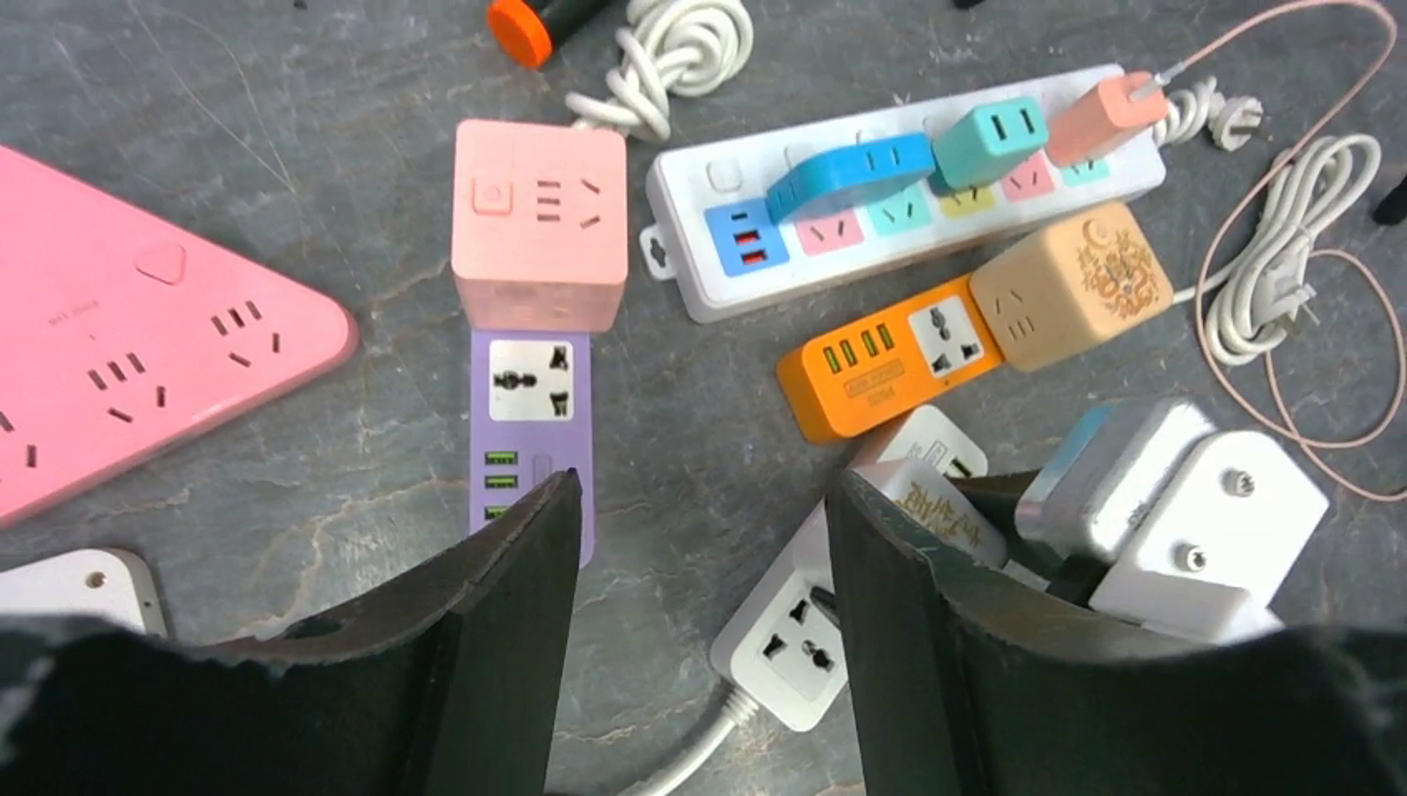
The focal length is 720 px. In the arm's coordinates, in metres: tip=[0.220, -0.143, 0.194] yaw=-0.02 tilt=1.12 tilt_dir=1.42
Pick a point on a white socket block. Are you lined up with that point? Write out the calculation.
White socket block: at (911, 228)
Going straight down, the gripper lands at: (600, 530)
Error right in the picture: about 0.146 m
Error up in the picture: about 0.150 m
Picture right, in the arm's axes = (cos(yaw), sin(yaw)) = (cos(-0.02), sin(-0.02)) = (1.000, -0.020)
Picture up, in the arm's axes = (-sin(yaw), cos(yaw)) = (0.020, 1.000)
Move = error right * picture right + error up * picture up = 0.146 * (1.000, -0.020) + 0.150 * (0.020, 1.000) = (0.149, 0.147) m
Target = tip + move = (0.220, -0.143) + (0.149, 0.147) = (0.369, 0.004) m
Length of the move = sqrt(0.149^2 + 0.147^2) = 0.209 m
Lined up (within 0.02 m)? 0.209 >= 0.02, so no
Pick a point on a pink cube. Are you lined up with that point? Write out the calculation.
Pink cube: at (540, 256)
Going straight down, the gripper lands at: (600, 530)
Error right in the picture: about -0.035 m
Error up in the picture: about 0.087 m
Picture right, in the arm's axes = (cos(yaw), sin(yaw)) = (cos(-0.02), sin(-0.02)) = (1.000, -0.020)
Picture up, in the arm's axes = (-sin(yaw), cos(yaw)) = (0.020, 1.000)
Move = error right * picture right + error up * picture up = -0.035 * (1.000, -0.020) + 0.087 * (0.020, 1.000) = (-0.033, 0.088) m
Target = tip + move = (0.220, -0.143) + (-0.033, 0.088) = (0.187, -0.055) m
Length of the move = sqrt((-0.033)^2 + 0.088^2) = 0.094 m
Lined up (within 0.02 m)? 0.094 >= 0.02, so no
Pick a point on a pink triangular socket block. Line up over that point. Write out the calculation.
Pink triangular socket block: at (158, 335)
Going straight down, the gripper lands at: (600, 530)
Error right in the picture: about -0.166 m
Error up in the picture: about 0.065 m
Picture right, in the arm's axes = (cos(yaw), sin(yaw)) = (cos(-0.02), sin(-0.02)) = (1.000, -0.020)
Picture up, in the arm's axes = (-sin(yaw), cos(yaw)) = (0.020, 1.000)
Move = error right * picture right + error up * picture up = -0.166 * (1.000, -0.020) + 0.065 * (0.020, 1.000) = (-0.165, 0.068) m
Target = tip + move = (0.220, -0.143) + (-0.165, 0.068) = (0.055, -0.075) m
Length of the move = sqrt((-0.165)^2 + 0.068^2) = 0.178 m
Lined up already (within 0.02 m)? 0.178 >= 0.02, so no
